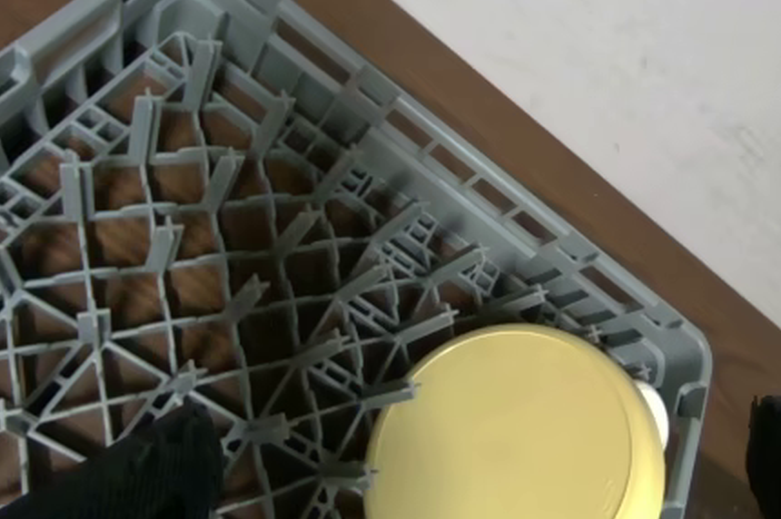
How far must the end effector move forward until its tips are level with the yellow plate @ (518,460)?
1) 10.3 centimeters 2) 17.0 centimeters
2) 17.0 centimeters
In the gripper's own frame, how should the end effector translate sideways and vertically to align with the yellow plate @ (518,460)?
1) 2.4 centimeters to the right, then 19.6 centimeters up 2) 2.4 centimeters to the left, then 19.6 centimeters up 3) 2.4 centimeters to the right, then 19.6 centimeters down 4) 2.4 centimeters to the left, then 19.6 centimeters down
3) 2.4 centimeters to the right, then 19.6 centimeters down
